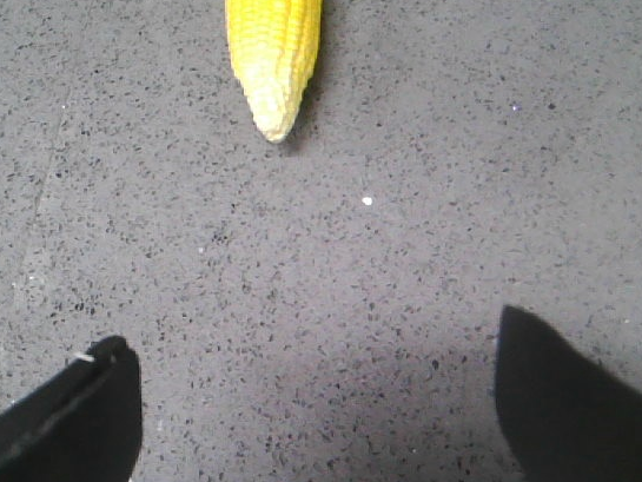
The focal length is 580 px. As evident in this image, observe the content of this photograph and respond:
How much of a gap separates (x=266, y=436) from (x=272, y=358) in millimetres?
29

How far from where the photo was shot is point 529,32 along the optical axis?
30.0cm

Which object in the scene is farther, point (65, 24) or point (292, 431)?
point (65, 24)

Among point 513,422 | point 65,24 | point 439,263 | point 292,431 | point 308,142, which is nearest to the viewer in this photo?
point 513,422

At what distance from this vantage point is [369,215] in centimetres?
26.0

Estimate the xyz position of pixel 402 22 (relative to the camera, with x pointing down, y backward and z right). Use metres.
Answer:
(-0.115, -0.304, 0.043)

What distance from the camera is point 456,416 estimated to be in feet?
0.742

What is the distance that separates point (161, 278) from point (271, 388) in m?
0.066

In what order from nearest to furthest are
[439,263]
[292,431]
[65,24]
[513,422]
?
[513,422] < [292,431] < [439,263] < [65,24]

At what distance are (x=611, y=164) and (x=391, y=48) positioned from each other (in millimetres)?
119

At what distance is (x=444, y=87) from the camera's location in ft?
0.941

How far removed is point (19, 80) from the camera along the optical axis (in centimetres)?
29.1

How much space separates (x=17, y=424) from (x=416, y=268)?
0.188 meters

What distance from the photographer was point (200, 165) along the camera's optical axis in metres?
0.271

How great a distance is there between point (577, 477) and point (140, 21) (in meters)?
0.297

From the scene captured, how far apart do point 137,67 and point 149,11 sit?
0.127ft

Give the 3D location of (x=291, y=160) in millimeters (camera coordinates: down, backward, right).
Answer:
(-38, -272, -14)

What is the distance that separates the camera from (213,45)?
0.983 feet

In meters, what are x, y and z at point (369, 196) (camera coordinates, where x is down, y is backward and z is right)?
(-0.020, -0.264, 0.022)

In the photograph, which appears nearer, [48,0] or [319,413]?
[319,413]

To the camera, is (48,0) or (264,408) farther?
(48,0)

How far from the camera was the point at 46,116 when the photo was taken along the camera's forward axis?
11.11 inches

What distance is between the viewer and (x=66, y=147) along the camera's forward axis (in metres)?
0.275
